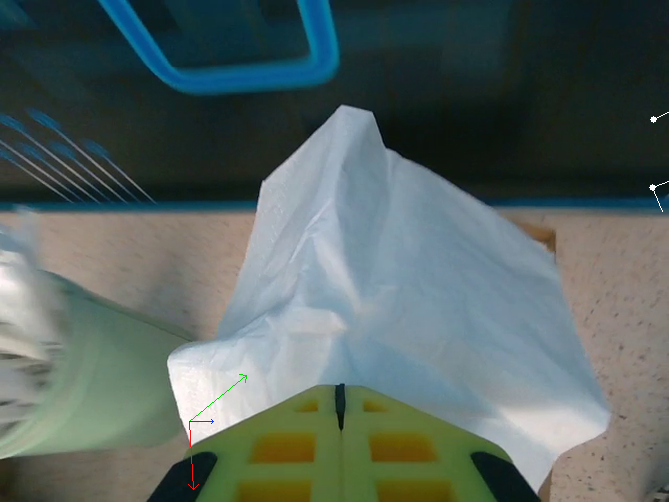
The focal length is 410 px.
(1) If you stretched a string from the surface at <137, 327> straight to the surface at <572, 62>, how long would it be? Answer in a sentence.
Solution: The surface at <572, 62> lies at a distance from the surface at <137, 327> of about 32.6 cm.
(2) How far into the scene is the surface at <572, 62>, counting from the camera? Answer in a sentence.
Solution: The surface at <572, 62> appears at a camera distance of 24.1 cm.
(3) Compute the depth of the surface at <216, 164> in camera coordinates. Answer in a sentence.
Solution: In this image, the depth of the surface at <216, 164> is roughly 38.1 cm.
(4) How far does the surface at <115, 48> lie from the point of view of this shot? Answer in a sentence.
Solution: The surface at <115, 48> is at a depth of 26.6 cm.
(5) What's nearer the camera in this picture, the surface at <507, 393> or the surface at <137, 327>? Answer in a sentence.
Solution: Between the surface at <507, 393> and the surface at <137, 327>, the one closer to the camera is the surface at <507, 393>.
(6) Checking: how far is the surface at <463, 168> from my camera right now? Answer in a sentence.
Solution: In this image, the depth of the surface at <463, 168> is roughly 34.7 cm.
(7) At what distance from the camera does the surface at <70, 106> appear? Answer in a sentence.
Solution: In camera coordinates, the surface at <70, 106> has a depth of 32.3 cm.
